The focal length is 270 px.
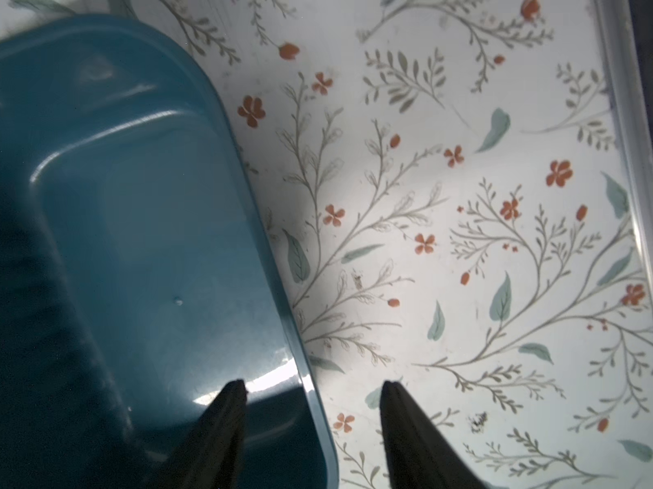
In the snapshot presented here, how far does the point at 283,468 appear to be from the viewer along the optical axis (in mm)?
176

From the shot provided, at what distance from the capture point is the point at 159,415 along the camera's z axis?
19.3 cm

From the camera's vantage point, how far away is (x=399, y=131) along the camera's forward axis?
0.572ft

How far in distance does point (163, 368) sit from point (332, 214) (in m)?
0.15

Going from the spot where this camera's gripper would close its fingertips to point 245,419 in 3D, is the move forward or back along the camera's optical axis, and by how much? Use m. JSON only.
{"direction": "back", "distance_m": 0.018}

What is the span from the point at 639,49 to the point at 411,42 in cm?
14.1

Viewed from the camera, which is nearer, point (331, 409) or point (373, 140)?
point (373, 140)

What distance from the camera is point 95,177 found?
0.16 meters

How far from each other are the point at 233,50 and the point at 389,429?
0.637 ft

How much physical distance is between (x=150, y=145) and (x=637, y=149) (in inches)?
12.07

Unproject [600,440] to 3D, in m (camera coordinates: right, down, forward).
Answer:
(0.204, 0.136, 0.215)

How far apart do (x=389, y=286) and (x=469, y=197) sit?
0.08 m

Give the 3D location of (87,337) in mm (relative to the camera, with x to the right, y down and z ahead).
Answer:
(-160, 58, 178)

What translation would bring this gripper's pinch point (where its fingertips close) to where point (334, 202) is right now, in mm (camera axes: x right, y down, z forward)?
(8, -75, 83)

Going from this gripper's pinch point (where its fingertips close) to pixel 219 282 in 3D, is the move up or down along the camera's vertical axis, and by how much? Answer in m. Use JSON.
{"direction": "up", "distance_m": 0.026}

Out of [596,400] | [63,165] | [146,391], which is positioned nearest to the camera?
[63,165]

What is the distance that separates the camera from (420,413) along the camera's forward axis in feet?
0.26

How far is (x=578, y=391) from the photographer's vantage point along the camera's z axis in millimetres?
208

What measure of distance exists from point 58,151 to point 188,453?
0.19m

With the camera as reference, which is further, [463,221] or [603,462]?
[603,462]

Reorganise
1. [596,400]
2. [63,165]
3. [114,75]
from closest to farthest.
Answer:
[114,75] < [63,165] < [596,400]

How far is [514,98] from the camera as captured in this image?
6.87 inches

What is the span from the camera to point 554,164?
0.597 feet

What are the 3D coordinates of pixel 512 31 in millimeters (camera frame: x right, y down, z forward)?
(113, -120, 168)

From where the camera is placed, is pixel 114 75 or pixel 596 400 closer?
pixel 114 75

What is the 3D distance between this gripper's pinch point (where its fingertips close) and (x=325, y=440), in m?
0.05

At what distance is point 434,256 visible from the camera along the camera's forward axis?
188 mm
